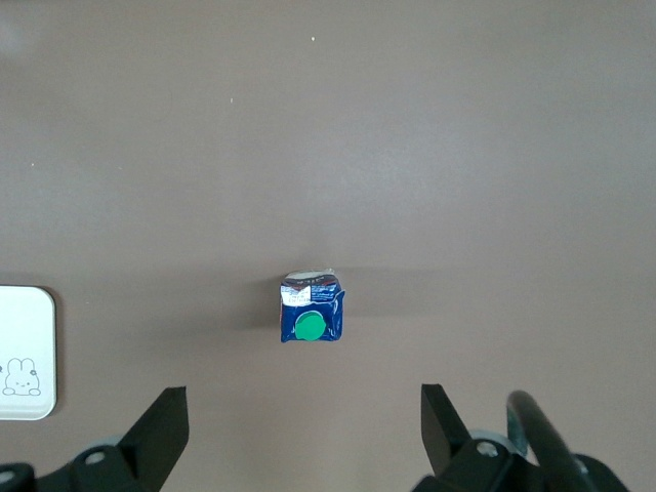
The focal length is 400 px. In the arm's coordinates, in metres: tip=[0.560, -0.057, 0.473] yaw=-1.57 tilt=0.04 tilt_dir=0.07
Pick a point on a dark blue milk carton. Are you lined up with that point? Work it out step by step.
Dark blue milk carton: at (311, 292)
Where the gripper would land: (321, 261)
Error right in the image ≈ -0.009 m
Error up in the image ≈ -0.012 m
Image right, in the arm's axes = (cos(yaw), sin(yaw)) = (cos(-1.57), sin(-1.57)) = (0.001, -1.000)
Image up, in the arm's axes = (-sin(yaw), cos(yaw)) = (1.000, 0.001)
Move = error right × image right + error up × image up = -0.009 × (0.001, -1.000) + (-0.012) × (1.000, 0.001) = (-0.012, 0.009) m
New position = tip + move = (0.560, -0.057) + (-0.012, 0.009) = (0.548, -0.048) m
Length of the move = √((-0.012)² + 0.009²) = 0.015 m
Lined up (within 0.02 m)? 0.015 < 0.02, so yes
